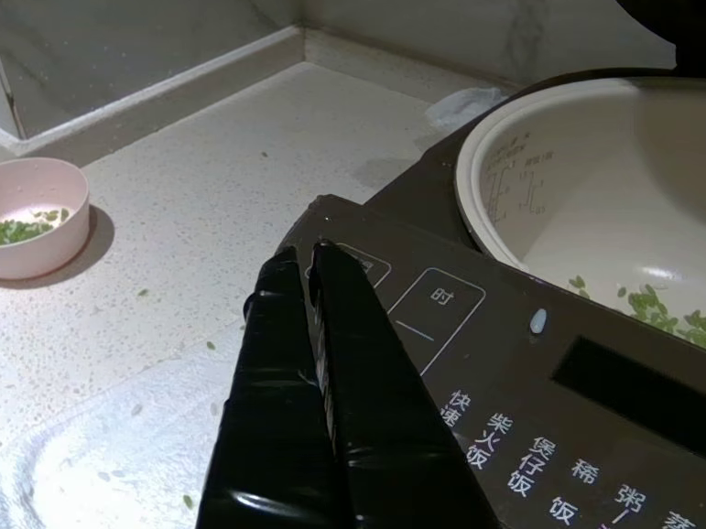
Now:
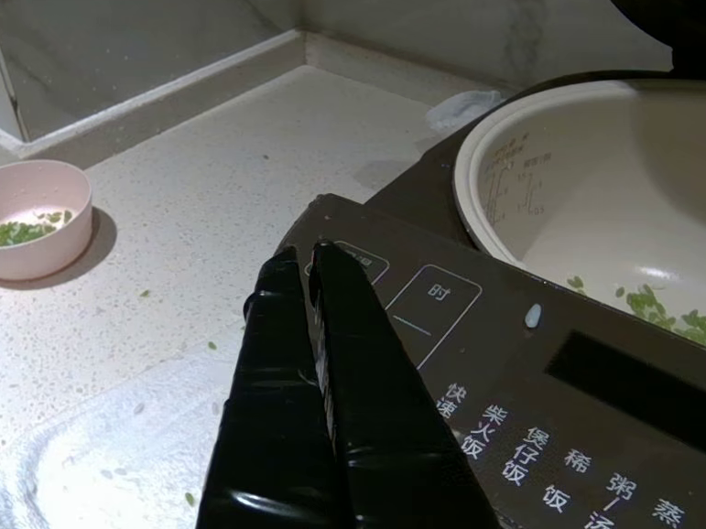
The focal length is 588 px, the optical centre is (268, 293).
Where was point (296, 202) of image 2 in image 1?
[295, 201]
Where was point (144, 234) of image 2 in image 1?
[141, 233]
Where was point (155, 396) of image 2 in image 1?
[152, 397]
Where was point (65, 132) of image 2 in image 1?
[62, 129]
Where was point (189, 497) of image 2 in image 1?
[187, 499]
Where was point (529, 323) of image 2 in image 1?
[534, 329]
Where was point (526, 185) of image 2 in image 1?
[527, 184]
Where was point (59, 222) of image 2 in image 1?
[55, 221]
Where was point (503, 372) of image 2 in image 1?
[507, 379]
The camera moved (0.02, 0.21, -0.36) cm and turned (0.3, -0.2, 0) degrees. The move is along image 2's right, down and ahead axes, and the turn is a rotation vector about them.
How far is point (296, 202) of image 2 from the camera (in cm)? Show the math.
Match in image 1: (295, 201)
Lens distortion: small
Without the rotation = (295, 201) rotated by (-0.3, 0.2, 0) degrees = (297, 204)
Shift in y = 204 - 202 = 2 px, too small to triangulate
Depth by eye ≈ 54.1 cm
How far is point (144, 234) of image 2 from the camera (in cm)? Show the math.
Match in image 1: (141, 233)
Lens distortion: small
Without the rotation = (141, 233) rotated by (-0.3, 0.2, 0) degrees = (143, 236)
Shift in y = 236 - 234 = 2 px, too small to triangulate
Depth by eye ≈ 51.4 cm
